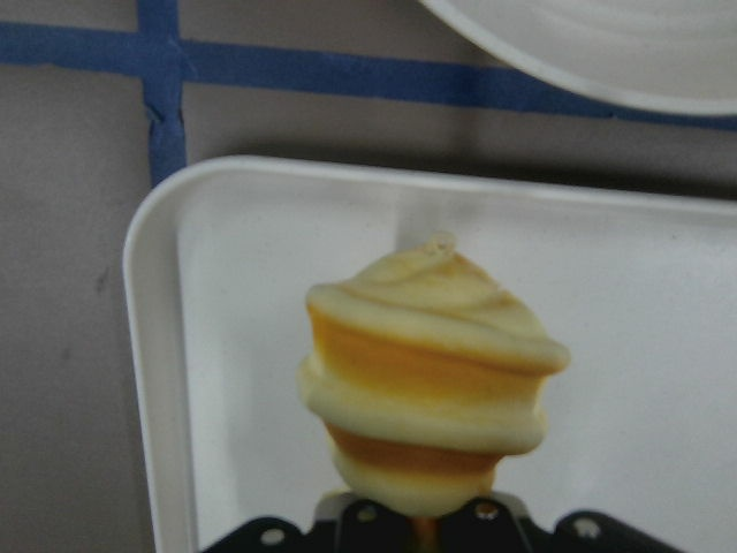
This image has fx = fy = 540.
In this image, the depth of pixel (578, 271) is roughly 15.5 centimetres.
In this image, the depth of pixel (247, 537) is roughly 10.5 centimetres.
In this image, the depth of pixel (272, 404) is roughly 17.6 centimetres.
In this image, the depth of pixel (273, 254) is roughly 15.4 centimetres.
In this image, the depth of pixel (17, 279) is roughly 16.1 centimetres.
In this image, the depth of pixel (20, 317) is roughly 16.6 centimetres.
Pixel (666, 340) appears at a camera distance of 16.4 centimetres.
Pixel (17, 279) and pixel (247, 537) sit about 11.2 centimetres from each other.
